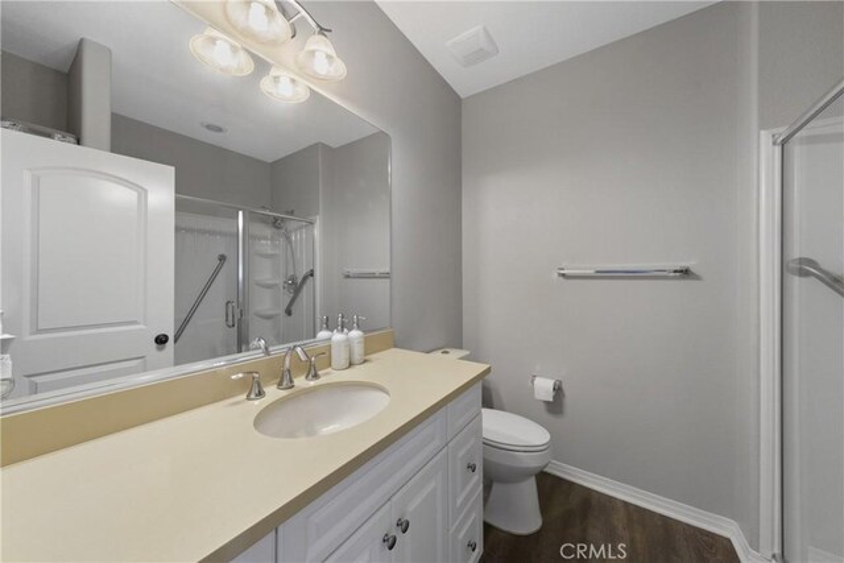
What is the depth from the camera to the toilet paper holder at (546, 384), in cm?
174.9
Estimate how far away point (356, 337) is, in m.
1.224
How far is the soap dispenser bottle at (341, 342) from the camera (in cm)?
115.9
